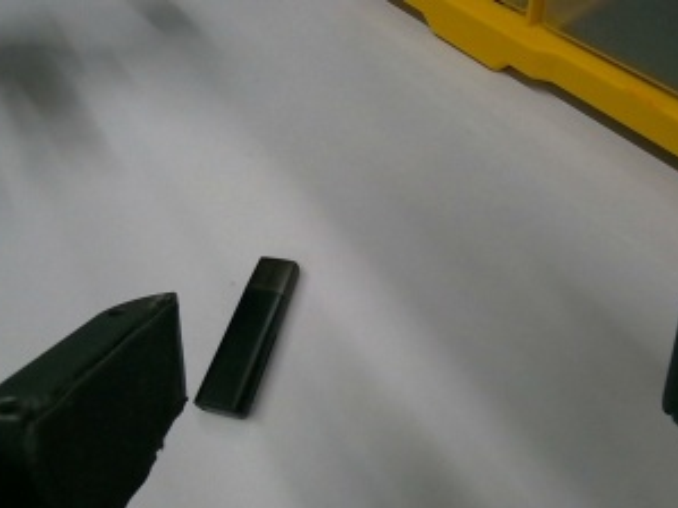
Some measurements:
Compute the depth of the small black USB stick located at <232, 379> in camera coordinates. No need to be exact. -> I'd estimate 16 cm.
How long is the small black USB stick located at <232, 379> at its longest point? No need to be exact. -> That's around 6 cm.
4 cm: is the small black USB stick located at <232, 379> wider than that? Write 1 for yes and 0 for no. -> 0
